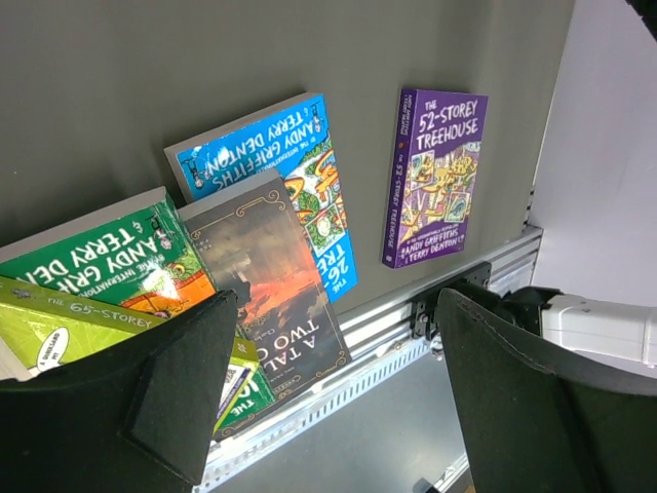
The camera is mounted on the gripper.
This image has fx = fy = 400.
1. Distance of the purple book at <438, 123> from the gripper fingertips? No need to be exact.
34 cm
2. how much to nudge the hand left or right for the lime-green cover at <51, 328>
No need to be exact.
Left 15 cm
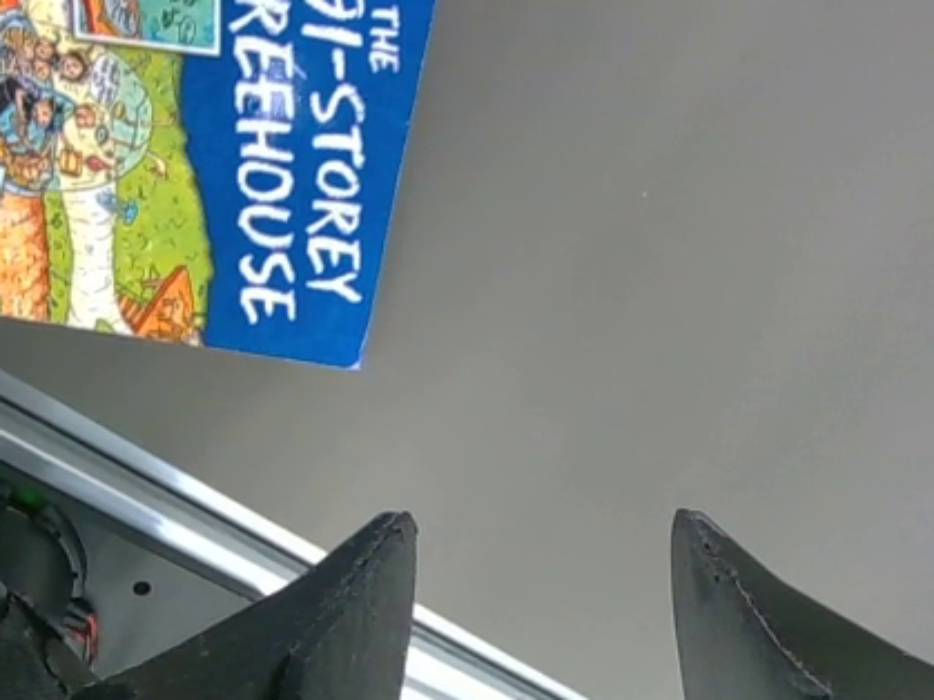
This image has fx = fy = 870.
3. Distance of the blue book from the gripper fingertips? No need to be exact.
19 cm
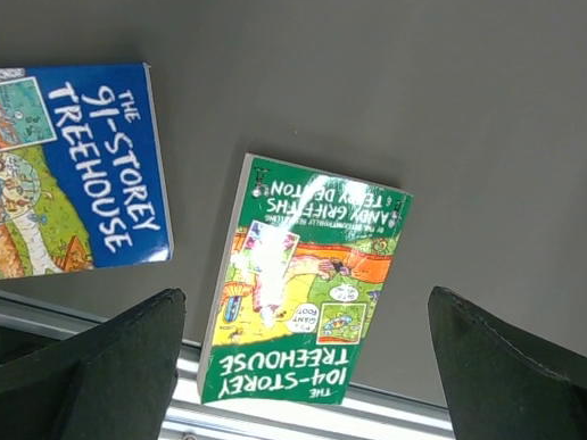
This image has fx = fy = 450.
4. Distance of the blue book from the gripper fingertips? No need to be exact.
22 cm
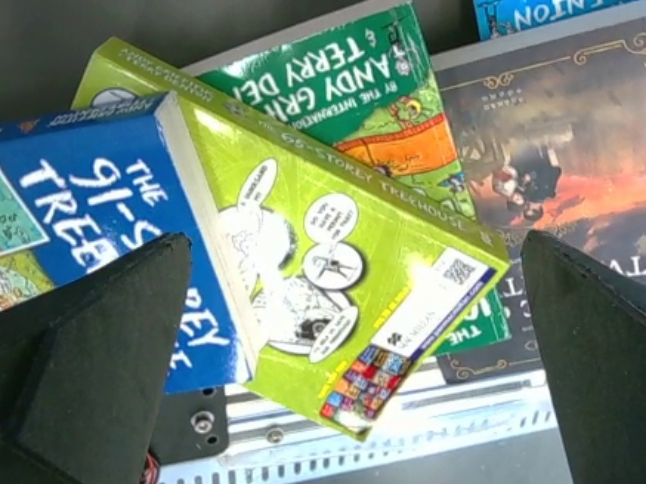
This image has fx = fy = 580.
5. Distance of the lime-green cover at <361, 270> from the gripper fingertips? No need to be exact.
11 cm
